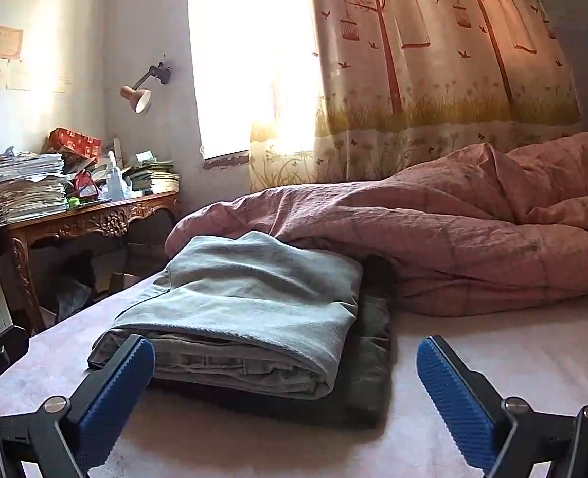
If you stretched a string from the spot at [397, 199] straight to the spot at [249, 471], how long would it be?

Approx. 38.9 cm.

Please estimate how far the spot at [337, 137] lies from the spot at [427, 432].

Approx. 115.1 cm.

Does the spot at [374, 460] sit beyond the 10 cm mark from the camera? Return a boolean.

True

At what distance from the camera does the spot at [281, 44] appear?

Approx. 115.7 cm.

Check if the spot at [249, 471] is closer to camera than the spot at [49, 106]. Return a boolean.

True

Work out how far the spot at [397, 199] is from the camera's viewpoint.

Approx. 44.2 cm.

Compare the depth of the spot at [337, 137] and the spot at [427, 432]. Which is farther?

The spot at [337, 137].

